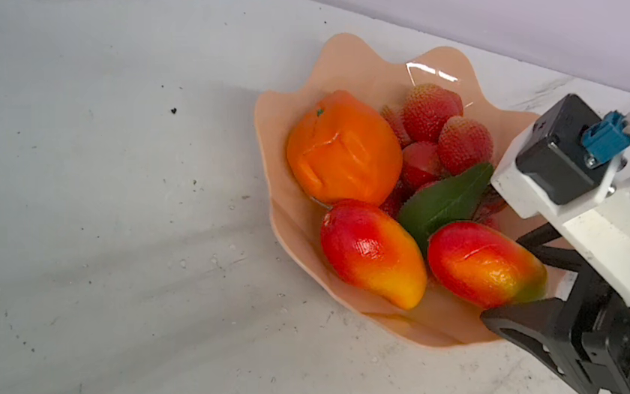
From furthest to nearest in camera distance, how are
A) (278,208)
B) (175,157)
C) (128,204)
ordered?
1. (175,157)
2. (128,204)
3. (278,208)

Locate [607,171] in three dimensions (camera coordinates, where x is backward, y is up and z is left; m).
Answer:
(-0.200, 0.012, -0.125)

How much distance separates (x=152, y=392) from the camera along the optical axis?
307 millimetres

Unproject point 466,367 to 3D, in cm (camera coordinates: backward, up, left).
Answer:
(-34.6, -11.6, -11.0)

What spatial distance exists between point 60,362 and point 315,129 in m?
0.191

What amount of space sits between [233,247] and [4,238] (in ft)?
0.415

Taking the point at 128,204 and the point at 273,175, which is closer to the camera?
the point at 273,175

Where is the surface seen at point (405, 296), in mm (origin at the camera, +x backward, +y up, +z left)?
(-318, -60, -58)

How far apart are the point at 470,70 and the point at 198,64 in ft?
0.720

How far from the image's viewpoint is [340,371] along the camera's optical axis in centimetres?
33.0

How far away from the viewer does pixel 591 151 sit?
0.661 ft

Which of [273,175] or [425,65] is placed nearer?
[273,175]

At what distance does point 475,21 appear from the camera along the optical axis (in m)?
0.574

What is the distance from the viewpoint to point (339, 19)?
1.729ft

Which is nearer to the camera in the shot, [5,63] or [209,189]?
[209,189]

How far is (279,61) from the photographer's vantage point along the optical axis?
47.8 centimetres

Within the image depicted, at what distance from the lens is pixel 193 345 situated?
326mm

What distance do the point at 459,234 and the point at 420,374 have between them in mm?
103

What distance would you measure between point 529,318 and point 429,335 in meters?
0.069

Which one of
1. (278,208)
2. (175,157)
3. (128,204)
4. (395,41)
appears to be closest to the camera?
(278,208)

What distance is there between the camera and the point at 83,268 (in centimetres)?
34.3

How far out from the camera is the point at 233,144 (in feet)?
1.374

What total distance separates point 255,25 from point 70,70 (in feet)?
0.492
